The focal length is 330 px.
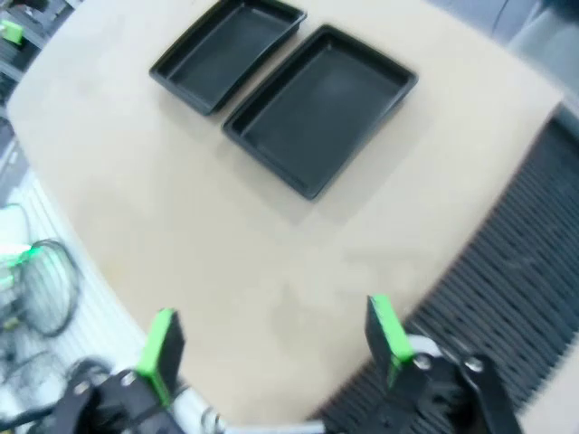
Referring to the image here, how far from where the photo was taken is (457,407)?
0.085 meters

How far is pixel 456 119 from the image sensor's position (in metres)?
0.324

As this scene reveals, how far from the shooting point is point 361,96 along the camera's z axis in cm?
34.9

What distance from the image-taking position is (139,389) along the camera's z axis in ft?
0.256

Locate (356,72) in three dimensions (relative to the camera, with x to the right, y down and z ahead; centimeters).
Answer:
(7.8, -18.0, 35.5)

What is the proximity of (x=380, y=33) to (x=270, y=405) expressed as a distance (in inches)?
18.41

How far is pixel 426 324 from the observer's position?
0.926 ft

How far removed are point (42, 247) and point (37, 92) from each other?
0.353 meters

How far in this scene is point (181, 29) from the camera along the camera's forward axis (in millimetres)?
430

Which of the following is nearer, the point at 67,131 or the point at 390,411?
the point at 390,411

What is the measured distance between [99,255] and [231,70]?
1.020ft

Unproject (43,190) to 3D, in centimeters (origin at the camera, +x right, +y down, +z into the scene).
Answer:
(-60.7, -8.3, 63.4)

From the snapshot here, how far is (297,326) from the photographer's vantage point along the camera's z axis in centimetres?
32.8

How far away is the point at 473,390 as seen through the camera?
79 millimetres

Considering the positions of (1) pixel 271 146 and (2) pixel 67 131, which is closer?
(1) pixel 271 146

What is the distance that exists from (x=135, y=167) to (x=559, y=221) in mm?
521

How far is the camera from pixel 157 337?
0.344 feet

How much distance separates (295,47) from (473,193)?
0.281 meters

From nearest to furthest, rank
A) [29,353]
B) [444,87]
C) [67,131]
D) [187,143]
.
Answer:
[444,87] < [187,143] < [67,131] < [29,353]

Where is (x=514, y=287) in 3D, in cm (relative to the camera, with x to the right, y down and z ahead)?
(22.2, 6.3, 26.9)

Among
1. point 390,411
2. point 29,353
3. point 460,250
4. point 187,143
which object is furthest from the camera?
point 29,353

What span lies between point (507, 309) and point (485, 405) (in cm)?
25.3
